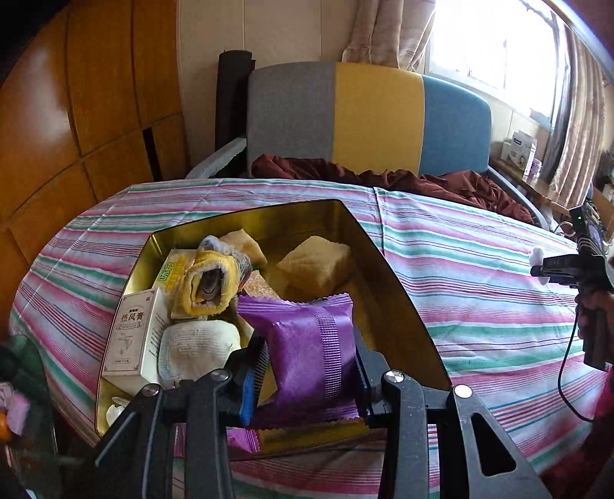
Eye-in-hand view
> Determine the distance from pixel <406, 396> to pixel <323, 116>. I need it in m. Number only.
1.002
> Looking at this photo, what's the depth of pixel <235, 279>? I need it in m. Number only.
0.211
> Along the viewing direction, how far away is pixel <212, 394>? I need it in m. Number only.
0.066
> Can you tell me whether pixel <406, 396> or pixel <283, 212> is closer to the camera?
pixel <406, 396>
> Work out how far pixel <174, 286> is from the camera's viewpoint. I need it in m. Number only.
0.248
